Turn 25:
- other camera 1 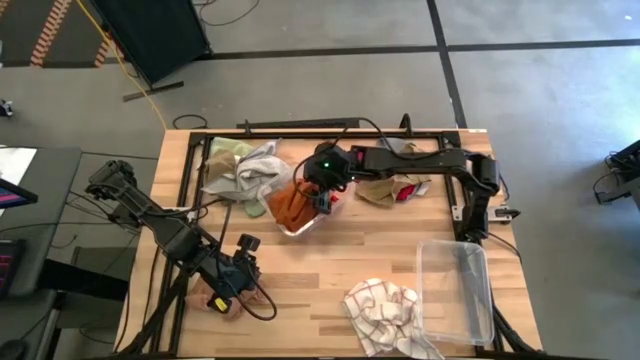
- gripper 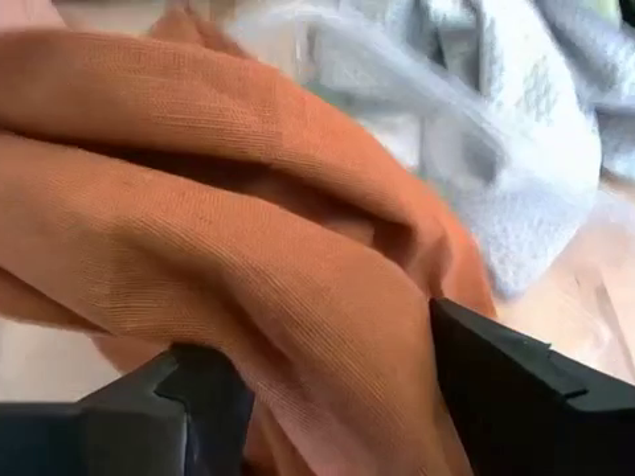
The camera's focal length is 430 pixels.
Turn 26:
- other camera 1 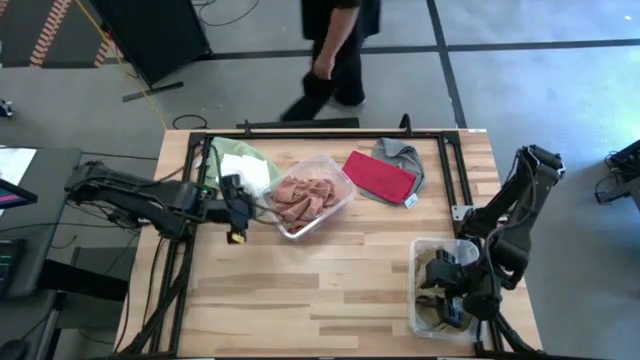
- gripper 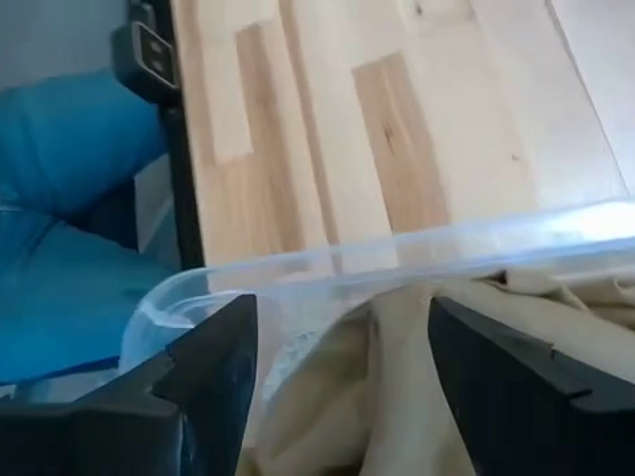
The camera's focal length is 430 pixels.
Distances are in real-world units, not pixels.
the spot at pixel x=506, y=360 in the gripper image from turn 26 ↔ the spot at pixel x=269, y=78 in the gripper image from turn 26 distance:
12 in
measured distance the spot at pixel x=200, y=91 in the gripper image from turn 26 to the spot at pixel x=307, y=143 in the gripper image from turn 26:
4 in
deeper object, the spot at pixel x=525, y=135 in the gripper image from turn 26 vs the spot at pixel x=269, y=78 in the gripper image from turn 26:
the spot at pixel x=269, y=78 in the gripper image from turn 26
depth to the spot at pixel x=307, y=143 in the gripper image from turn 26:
12 in
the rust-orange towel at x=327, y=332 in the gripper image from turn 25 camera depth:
3 in
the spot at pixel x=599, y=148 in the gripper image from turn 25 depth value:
11 in
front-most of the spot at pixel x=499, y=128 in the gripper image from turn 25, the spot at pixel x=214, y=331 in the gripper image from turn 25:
the spot at pixel x=214, y=331 in the gripper image from turn 25
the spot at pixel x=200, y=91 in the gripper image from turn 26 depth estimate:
14 in
